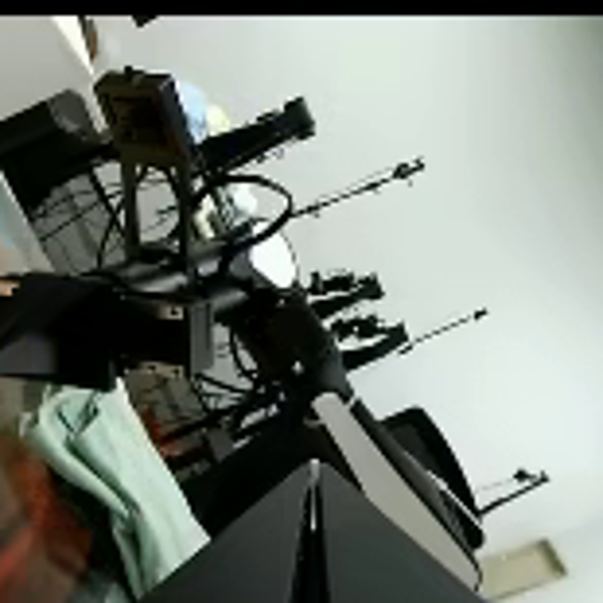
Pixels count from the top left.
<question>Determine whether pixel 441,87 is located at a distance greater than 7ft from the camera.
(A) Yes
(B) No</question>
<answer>(A) Yes</answer>
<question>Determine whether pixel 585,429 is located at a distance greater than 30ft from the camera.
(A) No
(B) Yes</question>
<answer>(A) No</answer>
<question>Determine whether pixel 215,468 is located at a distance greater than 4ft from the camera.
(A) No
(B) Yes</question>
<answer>(B) Yes</answer>
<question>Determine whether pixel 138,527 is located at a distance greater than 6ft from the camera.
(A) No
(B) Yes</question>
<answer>(A) No</answer>
